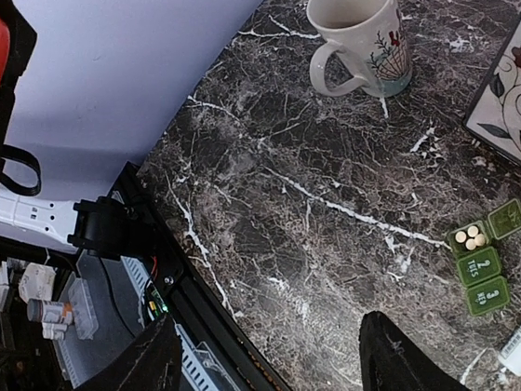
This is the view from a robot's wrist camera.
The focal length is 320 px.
What sign is the cream mug's horizontal offset from centre if leftward counts as positive, negative or positive?
Answer:
negative
Would panning the wrist camera slightly right bring the pill box seen at x=504, y=221 nearer the image centre?
Answer:
yes
If I poke the cream mug on its left side, will it slide toward the centre of the photo?
Answer:
no
